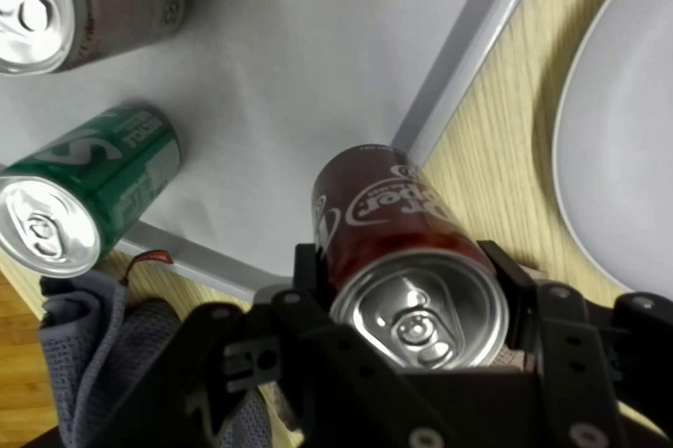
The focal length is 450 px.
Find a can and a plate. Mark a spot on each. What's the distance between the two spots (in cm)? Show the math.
Can: at (68, 198), depth ~ 19.3 cm
Plate: at (630, 126), depth ~ 25.0 cm
Difference across the image ~ 28.2 cm
Depth difference = 25.0 - 19.3 = 5.7 cm
Distance = sqrt(difference across the image**2 + depth difference**2) = sqrt(28.2**2 + 5.7**2) = 28.8 cm
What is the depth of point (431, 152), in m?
0.26
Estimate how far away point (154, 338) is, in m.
0.33
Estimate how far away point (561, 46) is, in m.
0.24
